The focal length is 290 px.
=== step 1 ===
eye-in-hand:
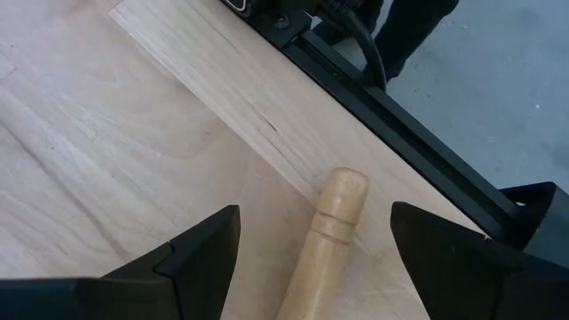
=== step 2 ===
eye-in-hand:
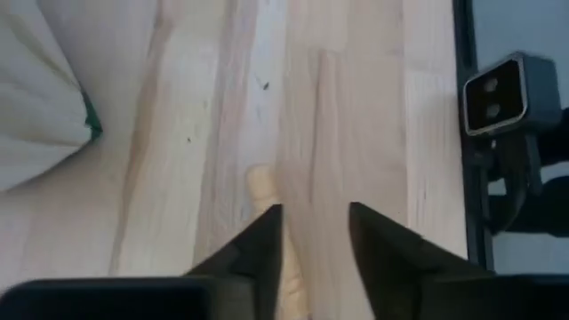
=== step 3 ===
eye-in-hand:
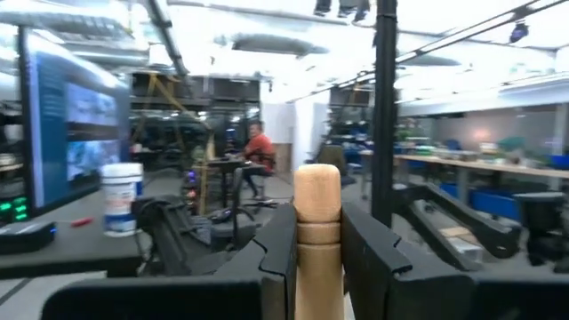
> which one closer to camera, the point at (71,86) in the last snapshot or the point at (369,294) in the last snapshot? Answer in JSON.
{"estimate": "point at (369,294) in the last snapshot"}
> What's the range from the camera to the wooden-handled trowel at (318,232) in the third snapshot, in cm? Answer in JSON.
{"estimate_cm": 9.5}
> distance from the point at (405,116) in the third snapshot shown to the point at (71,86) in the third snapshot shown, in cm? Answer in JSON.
{"estimate_cm": 525.0}
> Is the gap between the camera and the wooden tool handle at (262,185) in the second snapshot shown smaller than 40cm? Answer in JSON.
{"estimate": true}
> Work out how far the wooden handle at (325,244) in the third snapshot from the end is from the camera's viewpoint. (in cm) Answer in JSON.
{"estimate_cm": 10.8}
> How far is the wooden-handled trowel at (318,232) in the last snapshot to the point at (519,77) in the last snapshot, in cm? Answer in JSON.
{"estimate_cm": 593.0}
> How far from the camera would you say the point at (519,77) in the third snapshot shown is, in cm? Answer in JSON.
{"estimate_cm": 452.7}
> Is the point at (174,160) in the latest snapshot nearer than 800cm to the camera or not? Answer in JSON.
{"estimate": true}
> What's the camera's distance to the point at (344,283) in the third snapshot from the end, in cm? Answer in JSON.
{"estimate_cm": 11.6}
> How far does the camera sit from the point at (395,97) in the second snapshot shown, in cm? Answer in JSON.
{"estimate_cm": 21.1}
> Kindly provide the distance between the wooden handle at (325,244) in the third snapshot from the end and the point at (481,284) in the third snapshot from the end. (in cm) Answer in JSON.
{"estimate_cm": 5.3}
